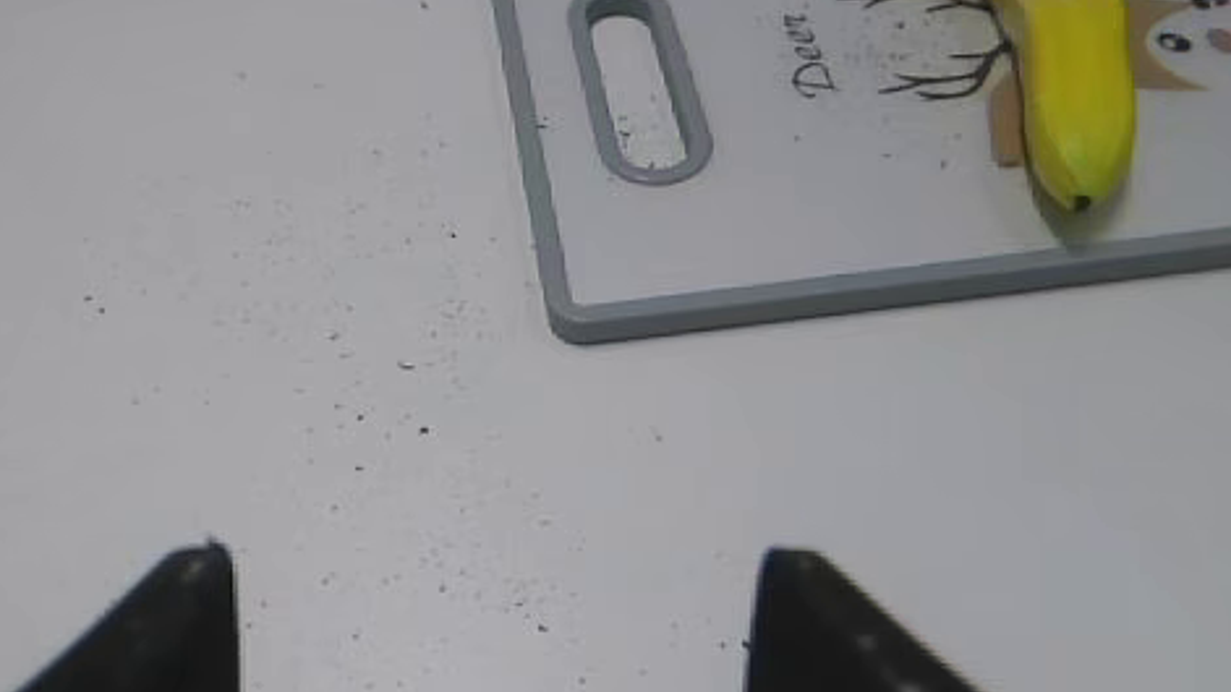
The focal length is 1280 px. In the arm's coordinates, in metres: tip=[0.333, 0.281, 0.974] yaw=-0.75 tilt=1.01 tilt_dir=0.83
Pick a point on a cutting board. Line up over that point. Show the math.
Cutting board: pixel (670, 275)
Spot straight below the gripper: below the picture
Offset right in the picture: about 0.059 m
Offset up in the picture: about 0.216 m
Picture right, in the arm's axes = (cos(yaw), sin(yaw)) = (cos(-0.75), sin(-0.75)) = (0.732, -0.682)
Picture up, in the arm's axes = (-sin(yaw), cos(yaw)) = (0.682, 0.732)
Move = offset right * picture right + offset up * picture up = 0.059 * (0.732, -0.682) + 0.216 * (0.682, 0.732) = (0.191, 0.118) m
Target = tip + move = (0.333, 0.281) + (0.191, 0.118) = (0.524, 0.399) m
Distance to move = sqrt(0.191^2 + 0.118^2) = 0.225 m
Lined up before the move (within 0.02 m)? 0.225 >= 0.02, so no
